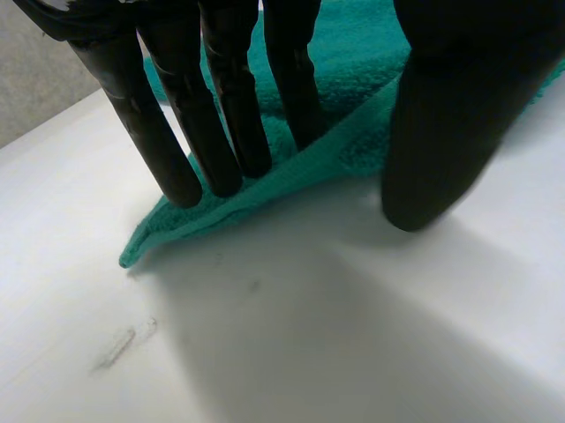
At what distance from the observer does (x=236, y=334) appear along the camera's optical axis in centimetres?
12.2

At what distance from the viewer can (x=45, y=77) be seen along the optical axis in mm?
534

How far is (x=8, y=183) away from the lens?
1.173 feet

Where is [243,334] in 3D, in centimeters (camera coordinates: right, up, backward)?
(-1.4, -4.2, -12.1)

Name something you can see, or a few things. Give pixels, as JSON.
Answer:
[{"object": "towel", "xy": [229, 215]}]

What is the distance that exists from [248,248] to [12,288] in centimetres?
15.1

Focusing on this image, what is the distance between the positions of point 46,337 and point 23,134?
20.58 inches

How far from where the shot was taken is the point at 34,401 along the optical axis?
13.1 cm

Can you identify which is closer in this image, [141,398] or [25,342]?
[141,398]

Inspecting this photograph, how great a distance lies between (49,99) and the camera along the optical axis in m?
0.55

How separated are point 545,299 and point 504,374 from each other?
26mm

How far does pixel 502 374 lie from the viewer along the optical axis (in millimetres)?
88

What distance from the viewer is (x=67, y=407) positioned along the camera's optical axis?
12.4 centimetres

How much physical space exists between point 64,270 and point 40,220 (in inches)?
3.53

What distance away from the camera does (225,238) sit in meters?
0.16

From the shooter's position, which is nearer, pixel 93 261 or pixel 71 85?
pixel 93 261

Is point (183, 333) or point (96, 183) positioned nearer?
point (183, 333)

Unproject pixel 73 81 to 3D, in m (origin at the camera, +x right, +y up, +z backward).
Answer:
(-0.340, 0.216, -0.556)
